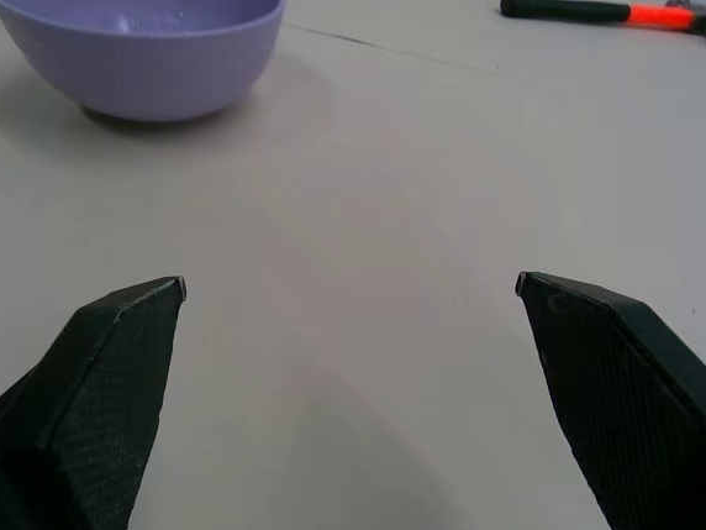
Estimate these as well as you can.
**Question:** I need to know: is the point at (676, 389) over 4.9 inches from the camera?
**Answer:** no

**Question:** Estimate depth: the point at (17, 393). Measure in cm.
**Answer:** Its depth is about 5.9 centimetres.

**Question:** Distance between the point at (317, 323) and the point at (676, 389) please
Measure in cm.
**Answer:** roughly 11.8 centimetres

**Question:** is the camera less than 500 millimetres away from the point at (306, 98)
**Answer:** yes

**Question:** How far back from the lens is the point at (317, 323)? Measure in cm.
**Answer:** It's about 16.7 centimetres away.

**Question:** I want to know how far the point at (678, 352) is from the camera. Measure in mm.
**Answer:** Depth: 66 millimetres.

